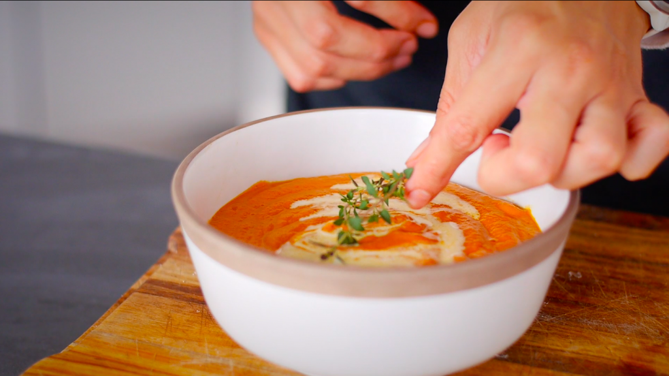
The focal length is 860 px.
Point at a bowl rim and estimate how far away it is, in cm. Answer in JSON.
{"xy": [358, 273], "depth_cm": 31.1}
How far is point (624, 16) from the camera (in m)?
0.376
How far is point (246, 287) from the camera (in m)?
0.331
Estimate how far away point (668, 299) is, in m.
0.438
